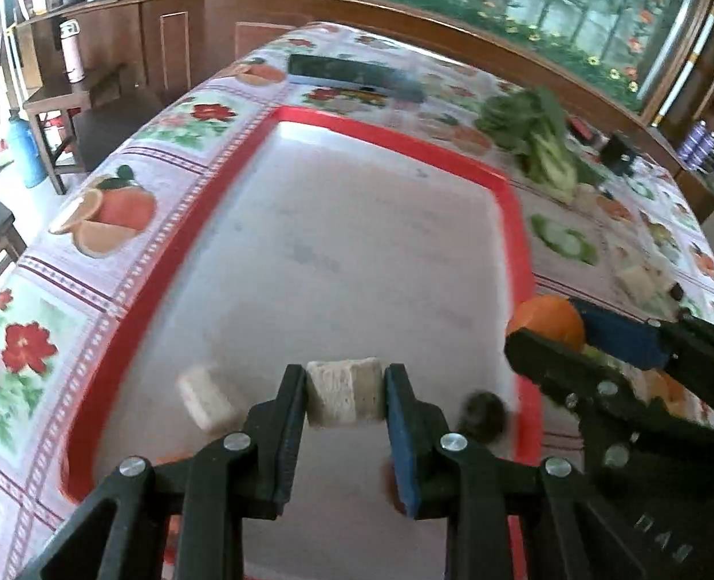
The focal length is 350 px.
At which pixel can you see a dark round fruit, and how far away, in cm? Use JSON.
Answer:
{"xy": [486, 413], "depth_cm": 15.7}

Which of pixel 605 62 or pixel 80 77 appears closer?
pixel 80 77

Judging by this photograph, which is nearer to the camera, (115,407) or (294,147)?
(115,407)

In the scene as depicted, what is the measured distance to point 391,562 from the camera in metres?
0.13

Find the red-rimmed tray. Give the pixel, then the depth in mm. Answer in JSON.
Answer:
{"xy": [389, 156], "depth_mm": 274}

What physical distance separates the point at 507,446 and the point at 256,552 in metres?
0.13

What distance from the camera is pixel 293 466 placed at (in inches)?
3.20

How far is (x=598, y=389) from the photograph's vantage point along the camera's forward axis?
8.7 cm

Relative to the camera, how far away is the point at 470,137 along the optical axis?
0.35m

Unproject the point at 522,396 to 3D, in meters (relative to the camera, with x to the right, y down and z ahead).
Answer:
(0.090, 0.058, 0.170)

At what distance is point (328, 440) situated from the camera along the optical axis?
0.15m

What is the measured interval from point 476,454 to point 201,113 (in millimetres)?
322

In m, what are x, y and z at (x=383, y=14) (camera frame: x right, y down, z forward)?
(0.097, -0.900, 0.890)

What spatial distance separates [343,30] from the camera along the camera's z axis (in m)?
0.48

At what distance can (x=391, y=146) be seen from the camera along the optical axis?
268 millimetres

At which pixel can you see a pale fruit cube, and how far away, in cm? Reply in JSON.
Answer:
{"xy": [344, 391], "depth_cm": 10.8}

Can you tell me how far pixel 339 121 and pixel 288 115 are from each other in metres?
0.04

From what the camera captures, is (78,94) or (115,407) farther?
(78,94)

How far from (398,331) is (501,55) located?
1201mm

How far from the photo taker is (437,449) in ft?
0.25
